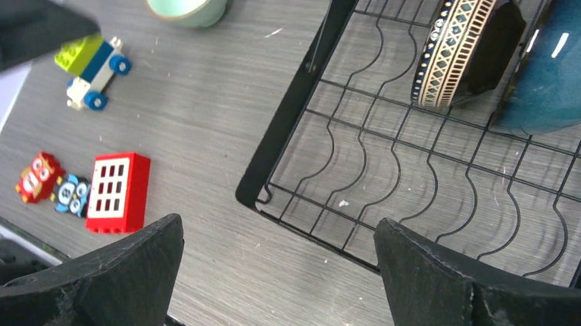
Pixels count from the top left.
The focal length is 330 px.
Question: Give me the depth of the dish rack. (in cm)
Answer: 34.6 centimetres

Question: The red toy block seen at (115, 215): how wide (cm)?
Answer: 7.0 centimetres

Question: Longest side of the red toy block seen at (115, 215) — how long (cm)?
Answer: 9.9 centimetres

Question: How much distance separates the camera from the red toy block seen at (115, 215) (cm)?
Answer: 39.6 centimetres

